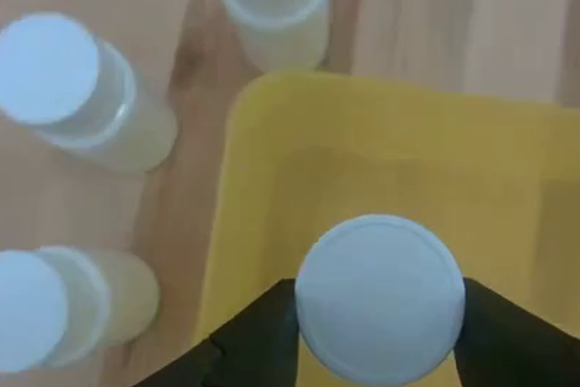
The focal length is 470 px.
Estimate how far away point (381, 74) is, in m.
0.216
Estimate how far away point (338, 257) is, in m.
0.098
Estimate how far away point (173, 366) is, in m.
0.065
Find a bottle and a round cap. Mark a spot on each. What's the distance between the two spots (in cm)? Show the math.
Bottle: at (64, 85), depth ≈ 14.1 cm
Round cap: at (378, 288), depth ≈ 9.6 cm
Gap in the image plane ≈ 10.6 cm
Depth gap = 14.1 - 9.6 = 4.5 cm
Total distance = √(gap in the image plane² + depth gap²) = √(10.6² + 4.5²) = 11.5 cm
